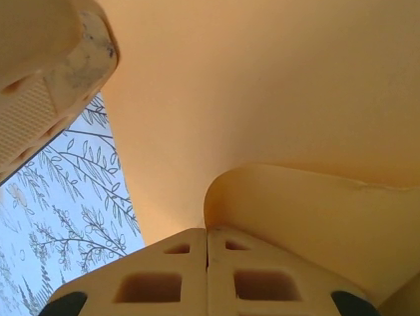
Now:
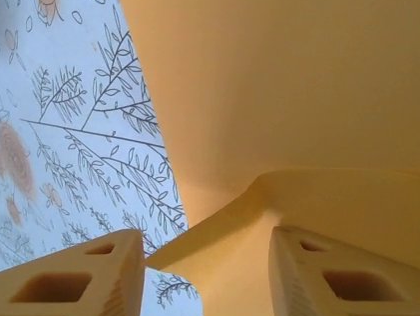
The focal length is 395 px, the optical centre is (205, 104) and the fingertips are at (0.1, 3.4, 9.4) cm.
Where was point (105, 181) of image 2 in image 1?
[64, 176]
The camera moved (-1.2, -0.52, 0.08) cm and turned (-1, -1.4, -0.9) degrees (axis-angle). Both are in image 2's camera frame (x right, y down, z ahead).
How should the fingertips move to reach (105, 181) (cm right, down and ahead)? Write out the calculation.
Same point in image 1: (64, 176)
Lens distortion: small
Corrected for the turn = (64, 176) rotated by (1, 1.4, 0.9) degrees = (74, 166)
Disparity in x = 74 − 105 = -31 px
Pixels from centre = 74 − 205 = -131 px
Depth = (focal length × move right − pixels from centre × move ahead) / disparity = (395 × (-1.2) − (-131) × 0.08) / (-31) = (-474 − (-10.48)) / (-31) = -463.52 / (-31) = 15.0 cm
Right of the camera = (x − centre x) × depth / focal length = (105 − 205) × 15.0 / 395 = -3.8 cm
Down from the camera = (y − centre y) × depth / focal length = (181 − 104) × 15.0 / 395 = 2.9 cm
Offset = (right, down, depth) − fingertips = (-3.8, 2.9, 15.0) − (0.1, 3.4, 9.4) = (-3.9, -0.5, 5.6) cm
Between the fingers? no
